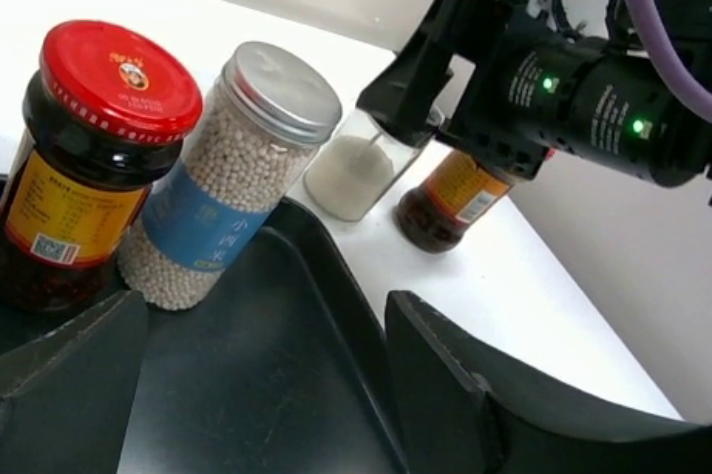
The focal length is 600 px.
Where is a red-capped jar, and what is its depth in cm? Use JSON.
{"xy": [113, 105], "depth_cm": 21.9}
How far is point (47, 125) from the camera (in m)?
0.227
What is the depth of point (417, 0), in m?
0.840
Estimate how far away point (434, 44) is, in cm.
34.8
